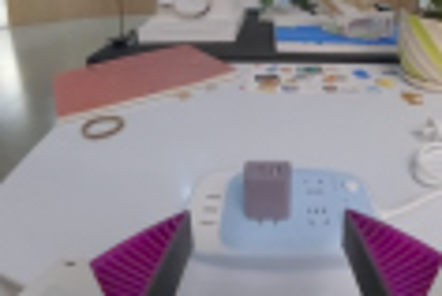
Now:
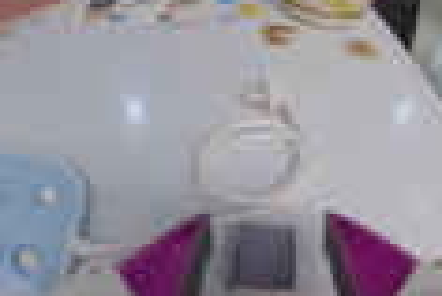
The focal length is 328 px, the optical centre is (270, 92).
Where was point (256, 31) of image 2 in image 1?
[398, 96]
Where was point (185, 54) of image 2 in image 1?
[362, 112]
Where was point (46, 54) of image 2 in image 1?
[247, 111]
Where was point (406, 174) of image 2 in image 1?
out of view
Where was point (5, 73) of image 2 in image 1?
[213, 123]
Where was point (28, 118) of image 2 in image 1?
[268, 153]
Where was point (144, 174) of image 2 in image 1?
[385, 177]
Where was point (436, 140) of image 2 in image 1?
out of view
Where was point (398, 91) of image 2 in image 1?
out of view
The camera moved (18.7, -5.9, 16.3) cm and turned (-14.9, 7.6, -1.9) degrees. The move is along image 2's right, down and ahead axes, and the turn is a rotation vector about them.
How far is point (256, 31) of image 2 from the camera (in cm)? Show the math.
In image 1: (398, 96)
Lens distortion: too large to triangulate
Depth ≈ 44.5 cm
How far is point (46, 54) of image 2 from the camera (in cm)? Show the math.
In image 1: (247, 111)
Lens distortion: too large to triangulate
Depth ≈ 35.3 cm
